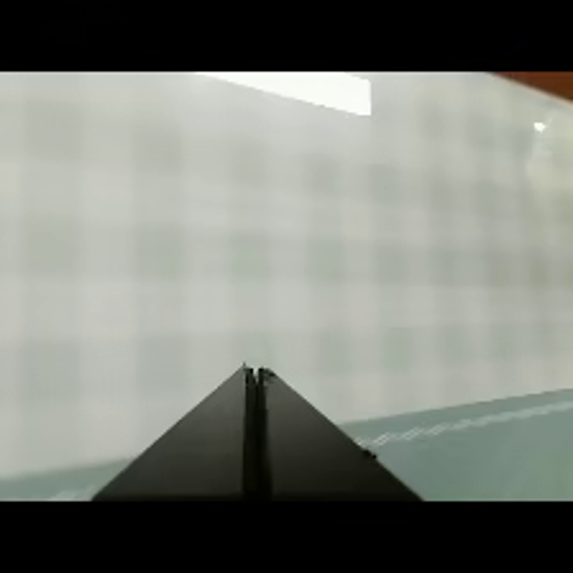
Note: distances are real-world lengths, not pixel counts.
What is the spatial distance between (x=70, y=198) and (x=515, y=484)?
1.641 feet

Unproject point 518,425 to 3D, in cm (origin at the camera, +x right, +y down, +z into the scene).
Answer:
(26.0, 13.4, 63.6)

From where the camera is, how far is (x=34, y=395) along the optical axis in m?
0.39

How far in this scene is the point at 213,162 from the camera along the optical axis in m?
0.49

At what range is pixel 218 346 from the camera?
0.47 metres

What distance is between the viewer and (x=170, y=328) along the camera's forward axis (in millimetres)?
446

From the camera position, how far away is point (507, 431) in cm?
62.6

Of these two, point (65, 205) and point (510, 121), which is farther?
point (510, 121)

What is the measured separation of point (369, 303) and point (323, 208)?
9.5 centimetres

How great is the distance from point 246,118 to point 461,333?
0.30 metres

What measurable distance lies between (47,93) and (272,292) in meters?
0.22

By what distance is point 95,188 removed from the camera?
433mm

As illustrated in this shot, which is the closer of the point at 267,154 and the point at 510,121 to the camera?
the point at 267,154

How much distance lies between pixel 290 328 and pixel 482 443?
0.25 metres

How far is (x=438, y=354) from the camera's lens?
594 mm

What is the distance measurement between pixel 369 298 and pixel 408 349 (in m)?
0.06

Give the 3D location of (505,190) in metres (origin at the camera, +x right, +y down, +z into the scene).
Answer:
(0.272, -0.121, 0.702)

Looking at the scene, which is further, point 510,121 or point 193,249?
point 510,121

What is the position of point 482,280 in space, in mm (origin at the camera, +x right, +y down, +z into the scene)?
(227, -17, 649)

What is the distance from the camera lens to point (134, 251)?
17.36 inches

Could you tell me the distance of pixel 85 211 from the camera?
42.6 centimetres
